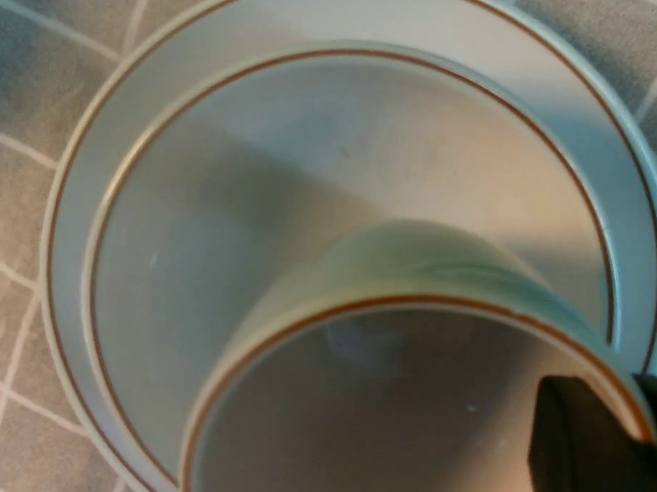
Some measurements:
I'm wondering how far pixel (439, 55) is from pixel (262, 177). In inches, please. Answer in a sentence. The segment joining pixel (262, 177) and pixel (439, 55) has a length of 2.4in.
Say whether pixel (262, 177) is located less than 10in from the camera that shot this. yes
Give me the depth of pixel (128, 169). In inches, please. Answer in a sentence. The distance between the lens and pixel (128, 169) is 7.6in.
Under 16in from the camera, pixel (439, 55)? yes
Less than 4in from the camera: is that where pixel (248, 106) is? no
